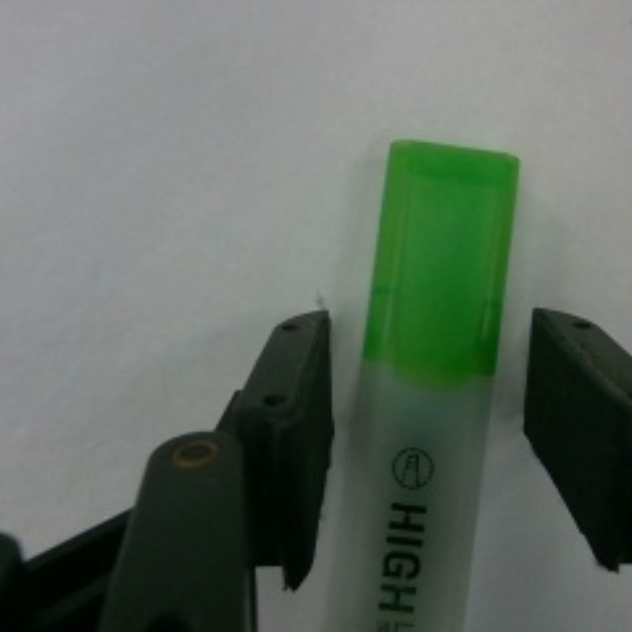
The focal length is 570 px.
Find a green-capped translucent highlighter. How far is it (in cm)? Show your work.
Position in the image: (433, 383)
Edge pixels: (360, 383), (490, 399)
Apparent size = sqrt((490 - 360)^2 + (399 - 383)^2) = 131 px
Physical size ≈ 2.1 cm
Distance from the camera = focal length * physical size / apparent size = 570 * 2.1 / 131 = 9.1 cm
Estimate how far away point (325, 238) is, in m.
0.112
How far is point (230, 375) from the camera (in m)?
0.112
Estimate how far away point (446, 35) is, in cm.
11.3
